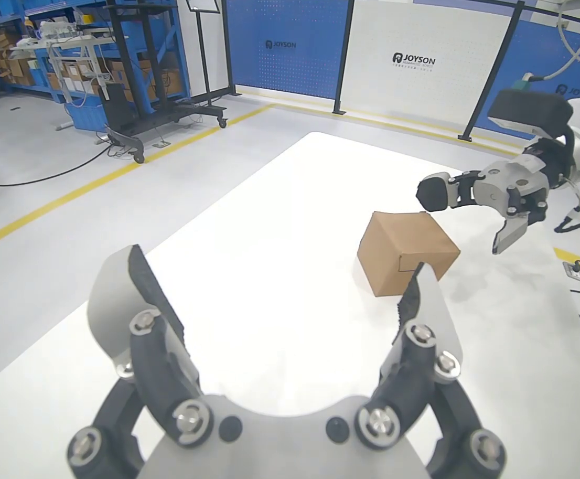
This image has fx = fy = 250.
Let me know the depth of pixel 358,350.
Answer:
Around 26.9 cm.
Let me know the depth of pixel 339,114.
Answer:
Around 309.2 cm.
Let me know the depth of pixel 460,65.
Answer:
Around 229.7 cm.
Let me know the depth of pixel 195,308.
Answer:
Around 28.8 cm.
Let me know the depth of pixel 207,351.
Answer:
Around 25.0 cm.
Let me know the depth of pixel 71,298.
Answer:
Around 97.0 cm.
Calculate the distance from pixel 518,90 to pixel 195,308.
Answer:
Around 41.1 cm.
